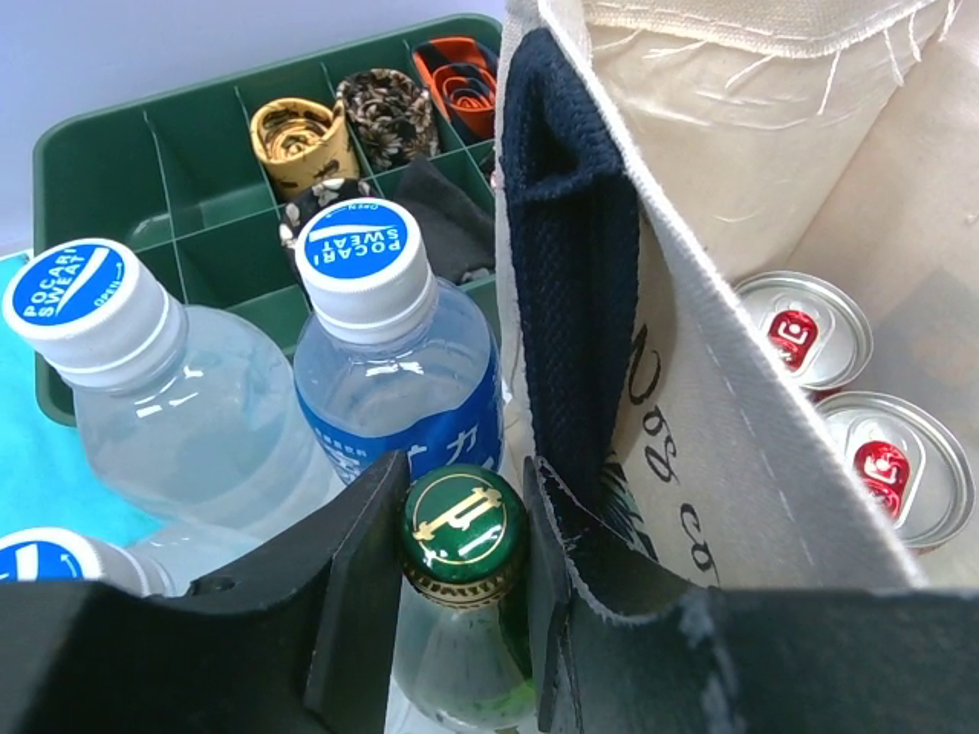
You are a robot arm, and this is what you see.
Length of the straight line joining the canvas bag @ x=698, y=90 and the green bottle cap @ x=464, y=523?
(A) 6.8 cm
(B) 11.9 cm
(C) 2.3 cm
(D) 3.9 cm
B
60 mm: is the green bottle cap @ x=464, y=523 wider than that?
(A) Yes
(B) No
B
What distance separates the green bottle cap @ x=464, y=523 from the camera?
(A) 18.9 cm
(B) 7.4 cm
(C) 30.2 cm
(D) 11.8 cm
D
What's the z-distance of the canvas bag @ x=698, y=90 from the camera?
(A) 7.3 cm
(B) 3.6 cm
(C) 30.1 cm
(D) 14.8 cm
D
